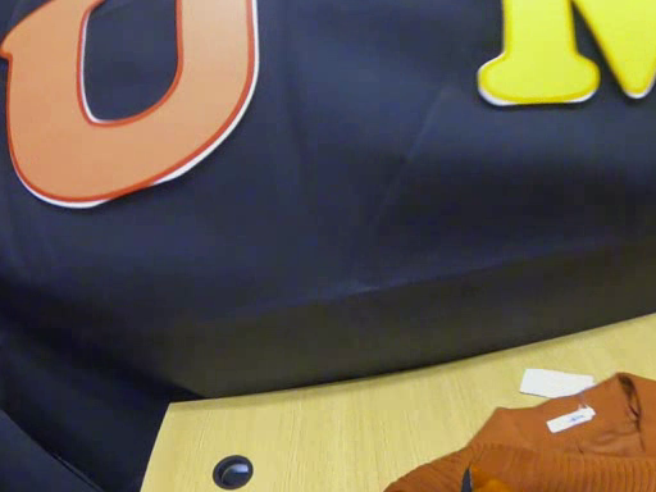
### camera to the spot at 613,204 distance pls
34.5 cm

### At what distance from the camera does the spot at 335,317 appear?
42.7 cm

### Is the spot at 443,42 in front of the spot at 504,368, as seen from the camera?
yes

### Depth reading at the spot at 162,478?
43.1 cm

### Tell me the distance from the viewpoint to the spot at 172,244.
38.6 cm

